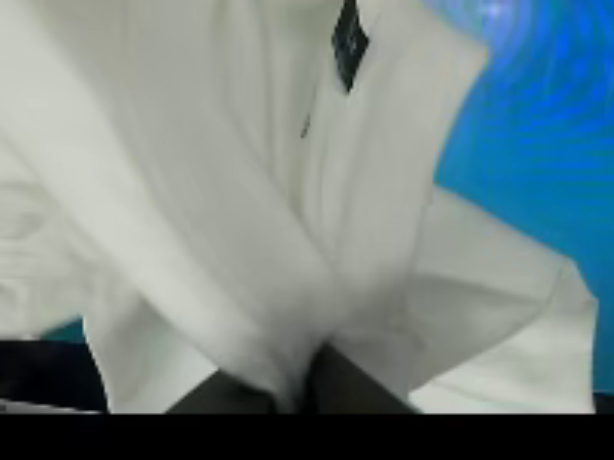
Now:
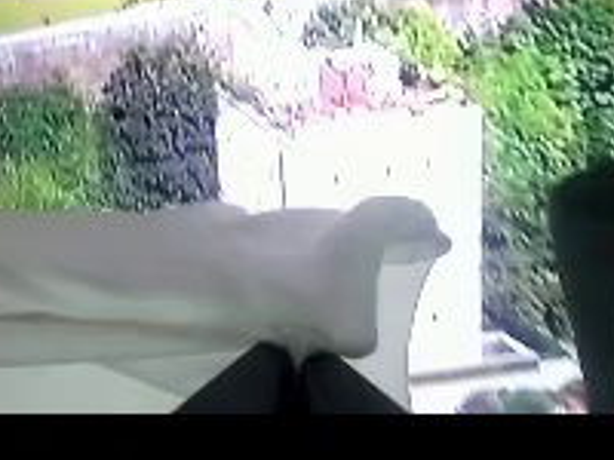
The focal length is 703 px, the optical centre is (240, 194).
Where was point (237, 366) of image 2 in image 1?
on the gripper
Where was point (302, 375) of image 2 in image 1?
on the gripper
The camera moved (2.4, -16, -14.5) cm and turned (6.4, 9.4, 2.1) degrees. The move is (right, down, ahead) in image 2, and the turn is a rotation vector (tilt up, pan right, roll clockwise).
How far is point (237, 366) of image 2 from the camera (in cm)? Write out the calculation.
Same point in image 1: it moves with the camera, so can't triangulate
Estimated depth ≈ 13.8 cm
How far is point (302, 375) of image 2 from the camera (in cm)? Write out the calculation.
Same point in image 1: it moves with the camera, so can't triangulate
Estimated depth ≈ 14.1 cm
